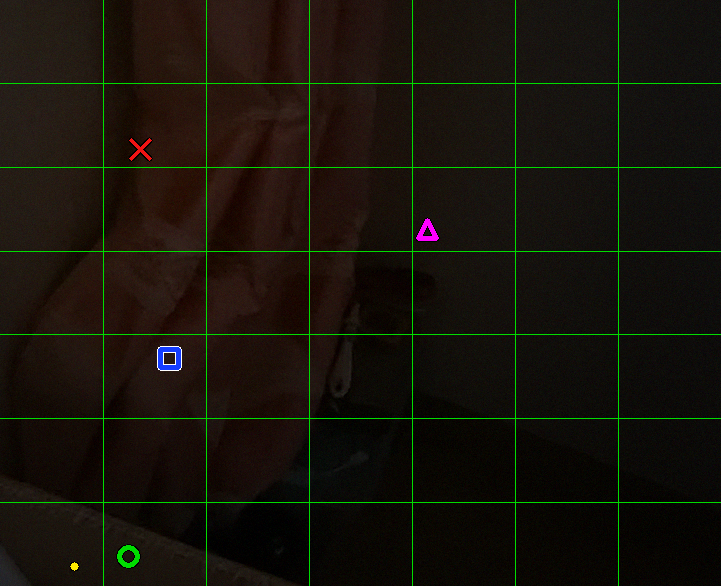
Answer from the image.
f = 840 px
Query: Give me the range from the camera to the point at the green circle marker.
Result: around 27.1 centimetres
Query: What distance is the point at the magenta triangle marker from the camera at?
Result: around 111.6 centimetres
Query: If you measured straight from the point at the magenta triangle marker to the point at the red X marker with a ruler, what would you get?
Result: around 42.3 centimetres
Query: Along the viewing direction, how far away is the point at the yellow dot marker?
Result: around 28.0 centimetres
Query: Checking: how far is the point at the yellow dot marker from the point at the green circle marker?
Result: around 2.7 centimetres
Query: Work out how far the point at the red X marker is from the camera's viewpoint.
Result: around 83.7 centimetres
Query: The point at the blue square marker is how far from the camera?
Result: around 78.9 centimetres
